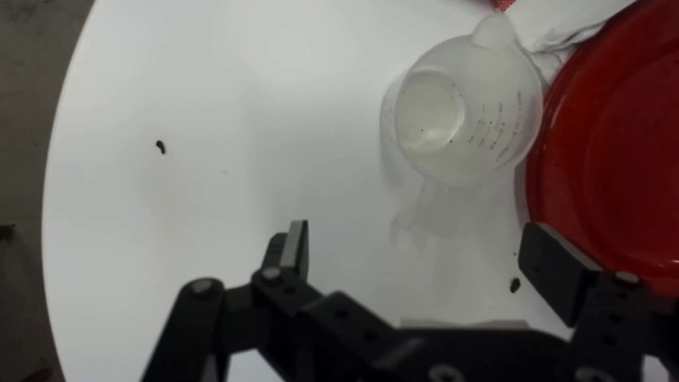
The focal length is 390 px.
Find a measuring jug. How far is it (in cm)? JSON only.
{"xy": [470, 122], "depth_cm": 29.3}
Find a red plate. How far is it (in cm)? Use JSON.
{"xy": [620, 143], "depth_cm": 28.7}
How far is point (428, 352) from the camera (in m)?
0.079
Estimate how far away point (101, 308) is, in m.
0.316
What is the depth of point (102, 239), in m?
0.304
